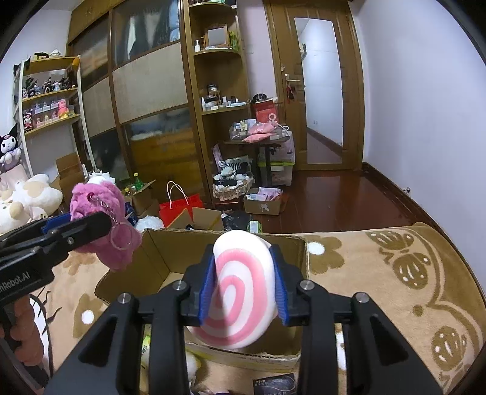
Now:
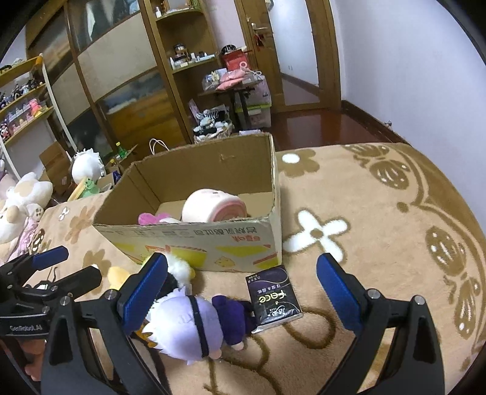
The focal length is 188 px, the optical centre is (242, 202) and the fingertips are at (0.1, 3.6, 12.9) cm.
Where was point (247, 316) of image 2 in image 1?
out of view
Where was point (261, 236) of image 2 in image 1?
[283, 364]
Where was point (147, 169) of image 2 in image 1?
[161, 240]
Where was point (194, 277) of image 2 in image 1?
[199, 368]
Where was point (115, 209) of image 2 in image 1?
[122, 278]
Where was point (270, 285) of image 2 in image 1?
[276, 392]
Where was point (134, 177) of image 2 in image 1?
[146, 245]
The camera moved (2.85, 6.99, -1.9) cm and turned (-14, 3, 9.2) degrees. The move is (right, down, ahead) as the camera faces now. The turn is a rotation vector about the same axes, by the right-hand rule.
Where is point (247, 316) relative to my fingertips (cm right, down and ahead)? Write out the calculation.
In image 1: out of view, so can't triangulate
Depth by eye ≈ 16.2 cm
Right of the camera ≈ 0.5 cm
Down from the camera ≈ 11.4 cm
From the fingertips = (right, down, depth) - fingertips = (0.5, 11.4, 16.2) - (0.1, 3.6, 12.9) = (0.4, 7.8, 3.3) cm
Between the fingers? no
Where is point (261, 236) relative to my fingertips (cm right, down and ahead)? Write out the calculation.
In image 1: (283, 364)
Lens distortion: too large to triangulate
Depth by eye ≈ 15.9 cm
Right of the camera ≈ 1.7 cm
Down from the camera ≈ 3.0 cm
From the fingertips = (right, down, depth) - fingertips = (1.7, 3.0, 15.9) - (0.1, 3.6, 12.9) = (1.6, -0.6, 3.0) cm
Between the fingers? no
